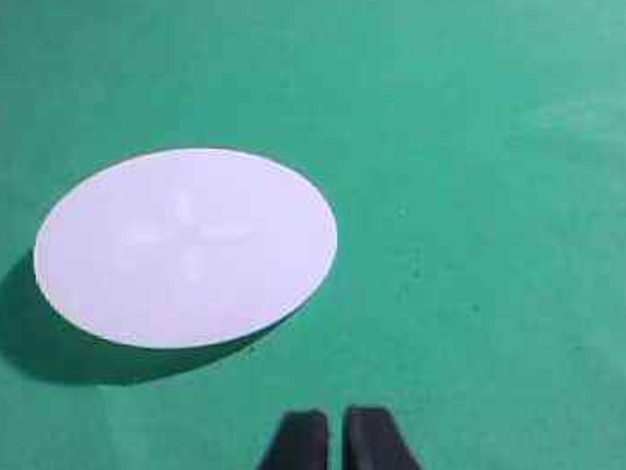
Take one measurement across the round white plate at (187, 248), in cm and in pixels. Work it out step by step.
Actual span: about 12.1 cm
Edge pixels: (34, 249), (336, 249)
Apparent span = 336 - 34 = 302 px
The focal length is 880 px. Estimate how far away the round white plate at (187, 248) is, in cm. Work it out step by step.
Depth = focal length * actual span / apparent span = 880 * 12.1 / 302 = 35.3 cm
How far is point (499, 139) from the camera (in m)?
0.387
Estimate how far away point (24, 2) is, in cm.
58.8
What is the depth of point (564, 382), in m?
0.281
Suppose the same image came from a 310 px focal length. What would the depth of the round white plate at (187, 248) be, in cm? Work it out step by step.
Depth = focal length * actual span / apparent span = 310 * 12.1 / 302 = 12.4 cm
